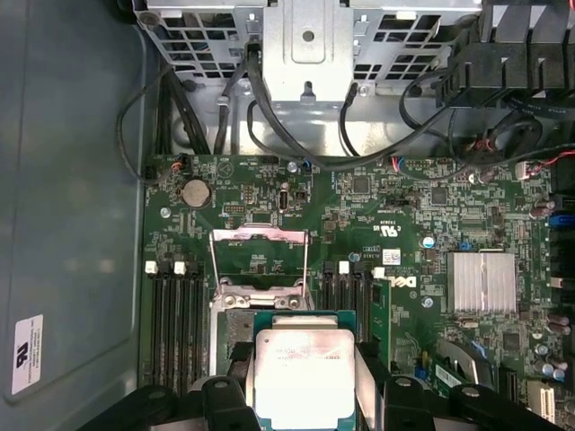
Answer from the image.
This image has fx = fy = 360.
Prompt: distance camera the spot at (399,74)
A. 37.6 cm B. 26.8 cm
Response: B. 26.8 cm

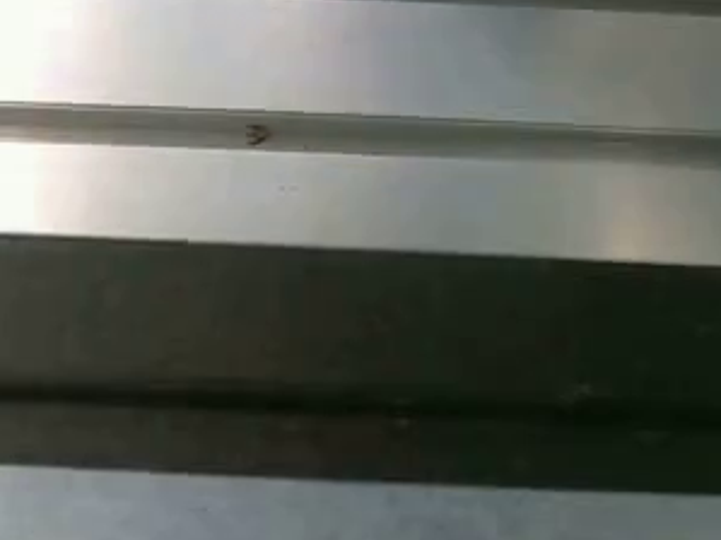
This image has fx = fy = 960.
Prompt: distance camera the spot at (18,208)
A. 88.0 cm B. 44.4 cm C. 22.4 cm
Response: C. 22.4 cm

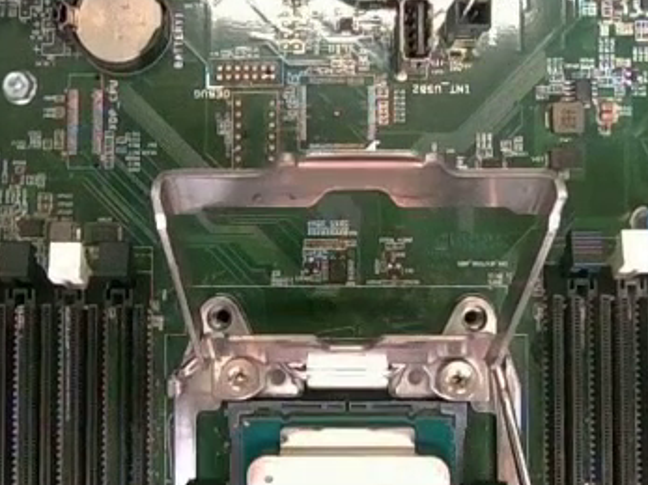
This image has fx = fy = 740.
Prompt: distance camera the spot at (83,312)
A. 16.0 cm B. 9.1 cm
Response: A. 16.0 cm

